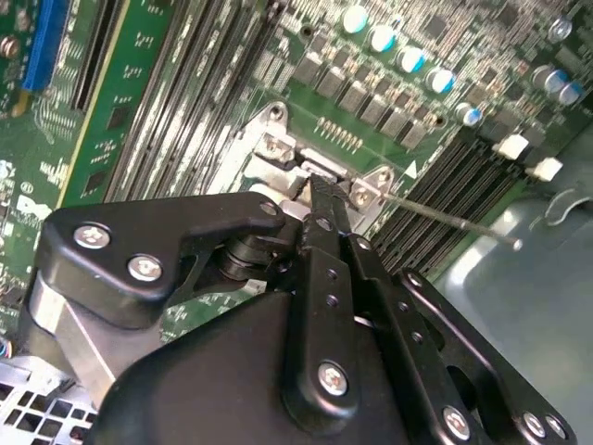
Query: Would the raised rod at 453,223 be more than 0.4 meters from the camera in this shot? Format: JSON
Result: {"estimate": false}
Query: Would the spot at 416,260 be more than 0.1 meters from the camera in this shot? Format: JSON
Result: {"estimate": true}
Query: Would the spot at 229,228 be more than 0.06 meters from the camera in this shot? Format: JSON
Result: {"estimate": true}
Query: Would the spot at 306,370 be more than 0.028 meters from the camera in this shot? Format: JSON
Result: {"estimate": true}
